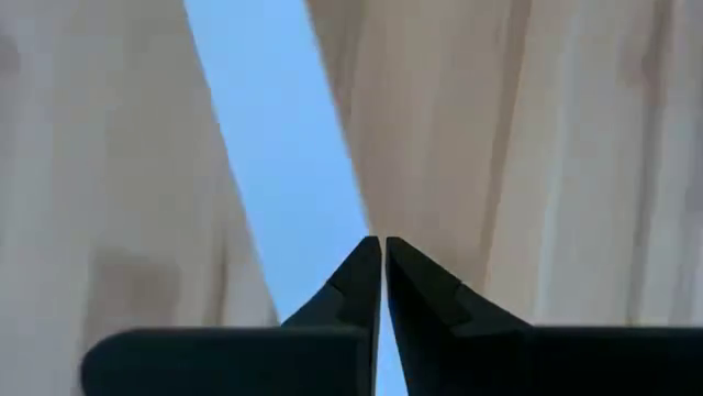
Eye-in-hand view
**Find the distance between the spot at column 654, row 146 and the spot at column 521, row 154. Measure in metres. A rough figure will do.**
Approximately 0.11 m

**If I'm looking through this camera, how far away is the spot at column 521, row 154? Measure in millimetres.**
Approximately 224 mm

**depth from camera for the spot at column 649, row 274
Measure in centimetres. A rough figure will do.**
Approximately 25 cm

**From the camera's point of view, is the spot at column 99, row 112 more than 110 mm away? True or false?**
True

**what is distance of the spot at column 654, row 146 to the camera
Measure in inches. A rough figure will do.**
Approximately 10 in

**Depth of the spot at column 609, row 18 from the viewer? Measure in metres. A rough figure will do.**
Approximately 0.24 m

